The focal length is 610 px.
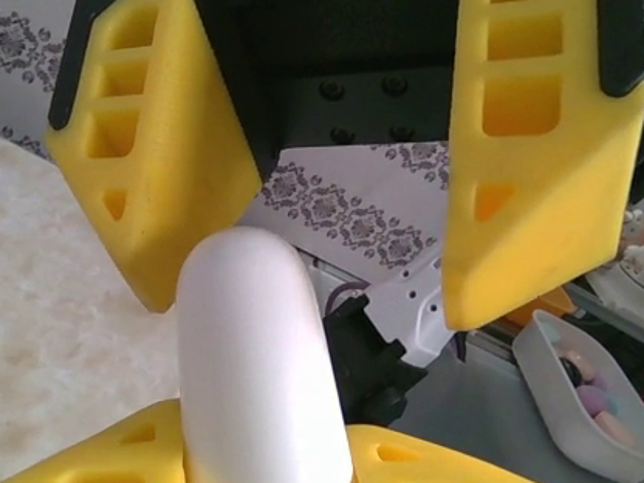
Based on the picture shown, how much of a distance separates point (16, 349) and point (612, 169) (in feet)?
1.514

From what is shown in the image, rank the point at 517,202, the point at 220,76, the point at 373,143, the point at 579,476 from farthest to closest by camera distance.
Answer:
the point at 579,476
the point at 373,143
the point at 220,76
the point at 517,202

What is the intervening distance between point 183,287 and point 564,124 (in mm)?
59

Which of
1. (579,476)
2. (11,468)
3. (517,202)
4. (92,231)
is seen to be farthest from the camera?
(579,476)

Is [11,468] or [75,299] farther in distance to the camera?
[75,299]

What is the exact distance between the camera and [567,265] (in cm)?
9.7

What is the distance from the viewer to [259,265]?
0.087m

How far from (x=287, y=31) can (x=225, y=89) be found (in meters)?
0.025

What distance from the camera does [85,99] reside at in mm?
113

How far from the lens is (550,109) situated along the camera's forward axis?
9.3cm

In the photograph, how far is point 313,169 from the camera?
754 mm

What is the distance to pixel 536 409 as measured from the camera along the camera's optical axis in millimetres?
850

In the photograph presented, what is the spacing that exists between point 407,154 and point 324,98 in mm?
604

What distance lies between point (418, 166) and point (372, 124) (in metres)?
0.609

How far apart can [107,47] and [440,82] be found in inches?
3.06

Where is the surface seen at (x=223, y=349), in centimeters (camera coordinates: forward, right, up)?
(7.9, -1.3, -1.4)

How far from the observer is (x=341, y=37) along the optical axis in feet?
0.478

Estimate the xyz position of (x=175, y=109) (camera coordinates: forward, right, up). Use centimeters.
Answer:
(11.2, -2.7, 2.5)

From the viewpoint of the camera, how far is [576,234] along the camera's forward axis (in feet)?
0.305

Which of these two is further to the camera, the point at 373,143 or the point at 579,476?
the point at 579,476

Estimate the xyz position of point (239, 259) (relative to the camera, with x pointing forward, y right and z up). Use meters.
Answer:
(0.088, -0.012, -0.003)

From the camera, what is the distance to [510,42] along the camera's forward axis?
9.6cm
